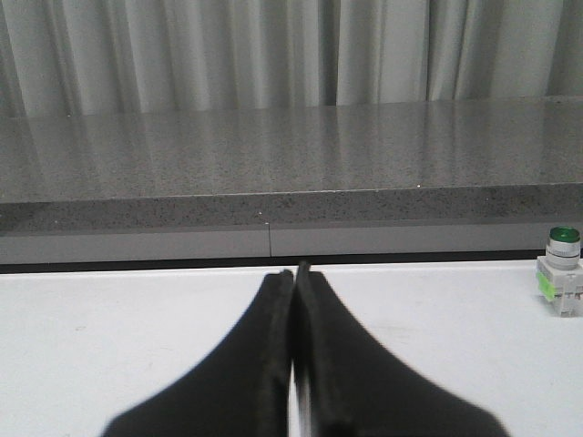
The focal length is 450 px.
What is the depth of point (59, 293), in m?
0.519
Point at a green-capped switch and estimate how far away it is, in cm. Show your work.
Pixel: (562, 283)
Opposite edges: (559, 227), (559, 315)
Apparent size = 315 - 227 = 88 px
True size ~ 8.5 cm
Depth = focal length * true size / apparent size = 450 * 8.5 / 88 = 43.5 cm
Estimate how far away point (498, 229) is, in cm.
52.5
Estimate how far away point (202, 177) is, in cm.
59.1
